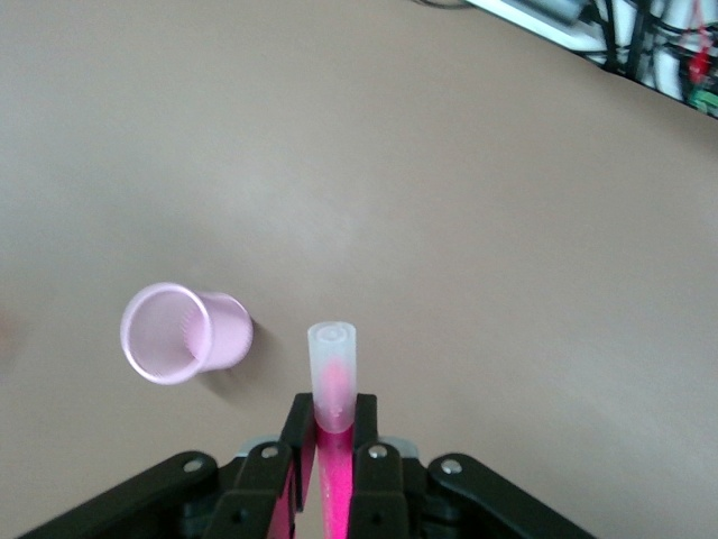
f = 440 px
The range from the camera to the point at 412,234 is 46.4 cm.
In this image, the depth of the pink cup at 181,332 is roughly 48.1 cm.
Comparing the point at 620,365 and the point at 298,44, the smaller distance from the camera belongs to the point at 620,365.
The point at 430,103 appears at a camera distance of 47.4 cm.
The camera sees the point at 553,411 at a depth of 42.4 cm.
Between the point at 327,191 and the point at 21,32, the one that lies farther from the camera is the point at 21,32.
